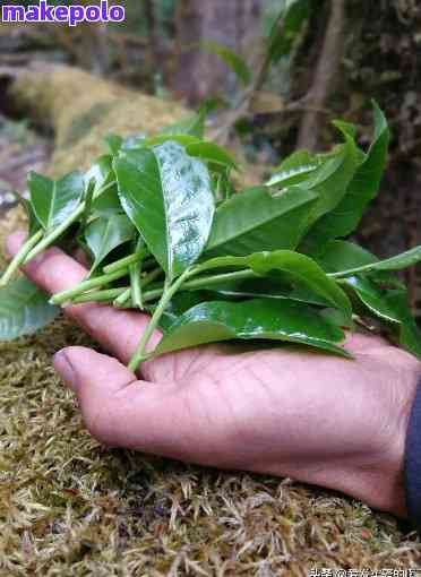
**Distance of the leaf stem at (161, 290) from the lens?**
41.6 cm

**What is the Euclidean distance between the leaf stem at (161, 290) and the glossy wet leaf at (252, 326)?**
6.5 cm

